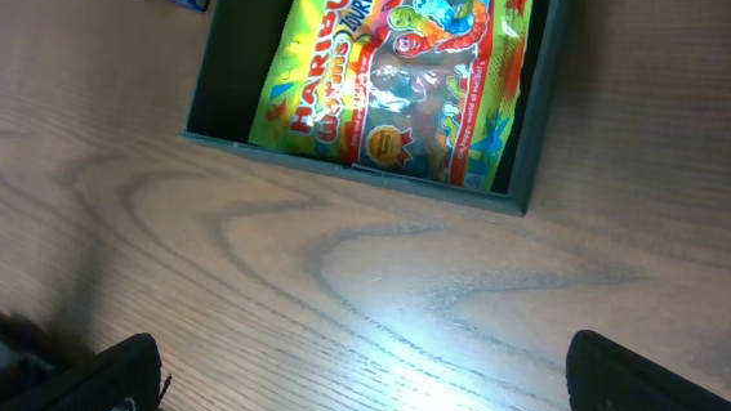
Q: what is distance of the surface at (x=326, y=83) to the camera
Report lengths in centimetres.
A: 28.2 cm
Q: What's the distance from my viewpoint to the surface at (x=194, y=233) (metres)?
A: 0.347 m
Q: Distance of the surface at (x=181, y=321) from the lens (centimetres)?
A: 34.3 cm
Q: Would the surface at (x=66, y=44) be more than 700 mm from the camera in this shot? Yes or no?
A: no
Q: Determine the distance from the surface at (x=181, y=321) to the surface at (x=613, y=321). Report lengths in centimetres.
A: 31.3 cm
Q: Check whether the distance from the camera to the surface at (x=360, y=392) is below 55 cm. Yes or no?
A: yes
